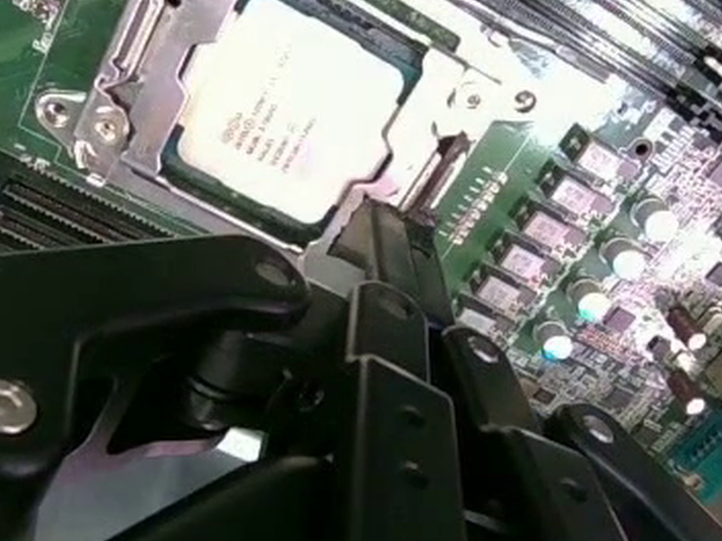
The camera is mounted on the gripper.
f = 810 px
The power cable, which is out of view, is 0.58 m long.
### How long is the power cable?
The power cable is 0.58 m long.

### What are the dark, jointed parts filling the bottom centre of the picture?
They are the black linkages and fingers of your gripper.

### Distance of the silvery cpu cover at x=144, y=46 from the lens?
7.0in.

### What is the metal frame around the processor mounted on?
A green circuit board

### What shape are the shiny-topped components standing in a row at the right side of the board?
Short, round cylinders

